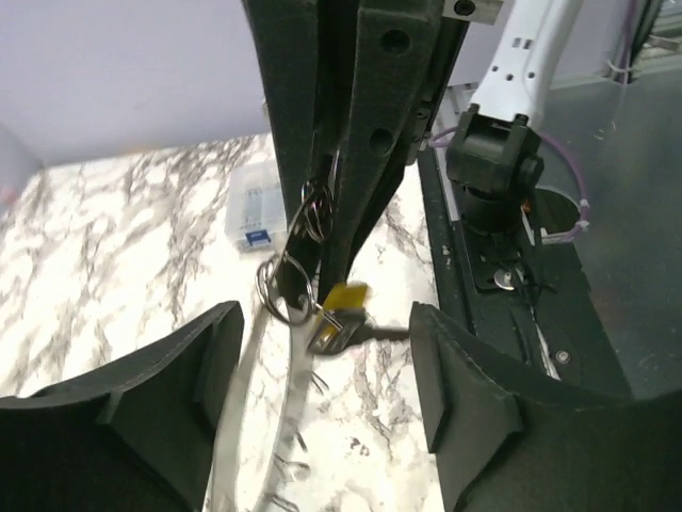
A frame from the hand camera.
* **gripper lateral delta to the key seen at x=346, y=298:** right by 0.8 centimetres
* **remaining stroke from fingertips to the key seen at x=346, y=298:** 2.0 centimetres
